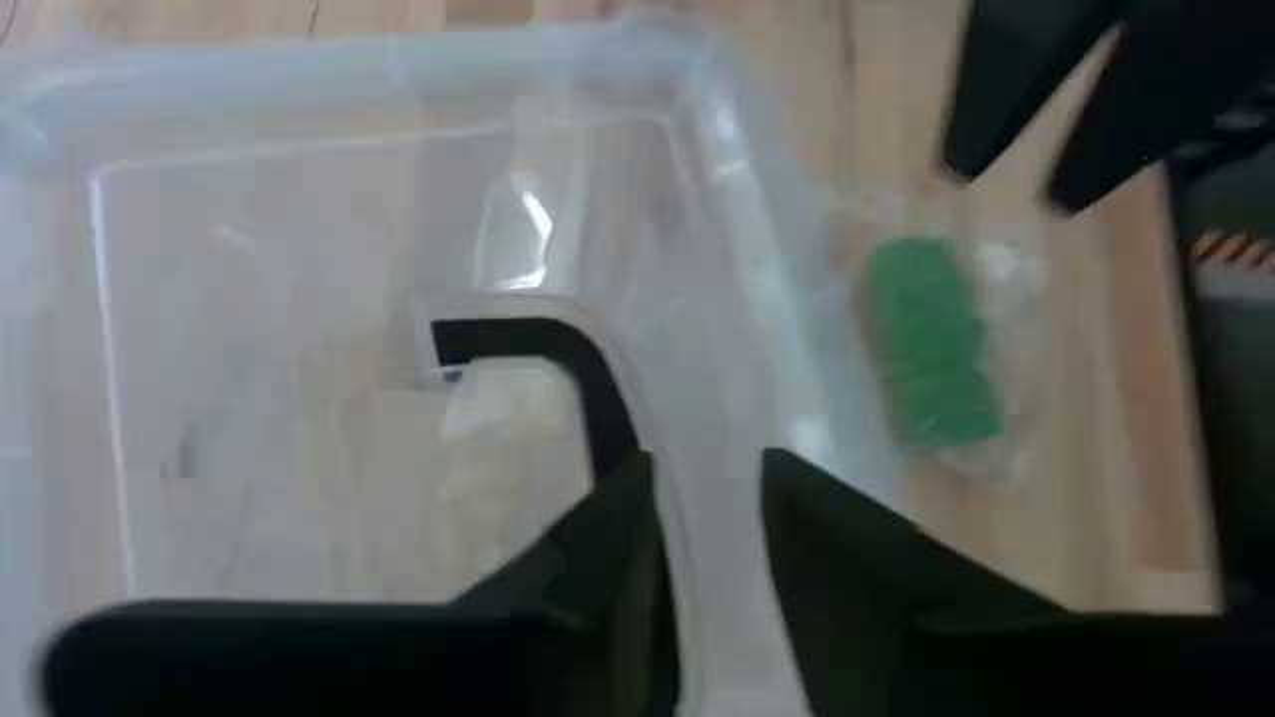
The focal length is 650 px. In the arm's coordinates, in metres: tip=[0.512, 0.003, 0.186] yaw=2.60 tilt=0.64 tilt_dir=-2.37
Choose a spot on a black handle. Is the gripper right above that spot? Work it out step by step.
Black handle: pixel (568, 359)
Going straight down, the gripper lands at: (588, 517)
Gap right in the picture ~ -0.011 m
Gap up in the picture ~ 0.073 m
Picture right, in the arm's axes = (cos(yaw), sin(yaw)) = (cos(2.60), sin(2.60)) = (-0.857, 0.516)
Picture up, in the arm's axes = (-sin(yaw), cos(yaw)) = (-0.516, -0.857)
Move = gap right * picture right + gap up * picture up = -0.011 * (-0.857, 0.516) + 0.073 * (-0.516, -0.857) = (-0.028, -0.068) m
Goal = tip + move = (0.512, 0.003) + (-0.028, -0.068) = (0.484, -0.065) m
Distance to move = sqrt((-0.028)**2 + (-0.068)**2) = 0.074 m
Lined up (within 0.02 m)? 0.074 >= 0.02, so no
